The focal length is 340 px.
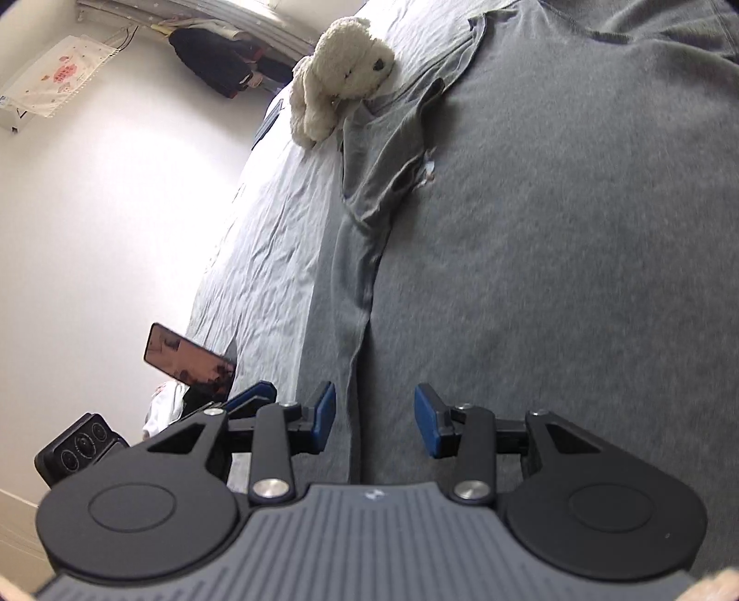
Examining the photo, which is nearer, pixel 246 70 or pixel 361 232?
pixel 361 232

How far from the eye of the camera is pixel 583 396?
0.381 ft

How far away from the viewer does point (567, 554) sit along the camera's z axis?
0.036 m

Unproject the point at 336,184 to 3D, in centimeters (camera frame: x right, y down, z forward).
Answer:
(-4.1, -14.1, 38.0)

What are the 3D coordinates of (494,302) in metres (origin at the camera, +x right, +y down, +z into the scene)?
(0.063, -0.003, 0.169)

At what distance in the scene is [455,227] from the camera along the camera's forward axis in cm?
21.0

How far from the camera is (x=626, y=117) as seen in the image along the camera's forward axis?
0.408ft

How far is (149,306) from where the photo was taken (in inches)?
58.34

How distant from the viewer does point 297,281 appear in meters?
0.395

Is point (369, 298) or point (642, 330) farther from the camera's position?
point (369, 298)

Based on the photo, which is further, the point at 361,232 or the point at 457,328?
the point at 361,232

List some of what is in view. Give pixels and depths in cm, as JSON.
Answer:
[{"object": "T-shirt", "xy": [554, 277], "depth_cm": 14.5}, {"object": "phone", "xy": [189, 356], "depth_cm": 48.5}]

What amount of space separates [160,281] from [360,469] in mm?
1750

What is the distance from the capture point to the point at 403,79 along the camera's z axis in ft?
1.221

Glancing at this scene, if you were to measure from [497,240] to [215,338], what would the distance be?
64.6cm

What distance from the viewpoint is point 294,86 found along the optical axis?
1.798ft

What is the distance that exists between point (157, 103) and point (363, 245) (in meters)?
2.369

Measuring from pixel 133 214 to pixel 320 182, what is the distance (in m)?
1.635
